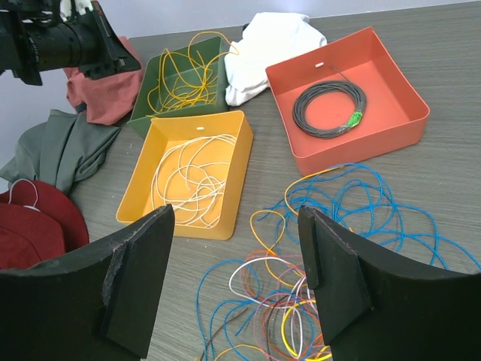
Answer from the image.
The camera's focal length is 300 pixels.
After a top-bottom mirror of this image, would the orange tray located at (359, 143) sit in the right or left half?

right

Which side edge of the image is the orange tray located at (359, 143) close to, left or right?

right

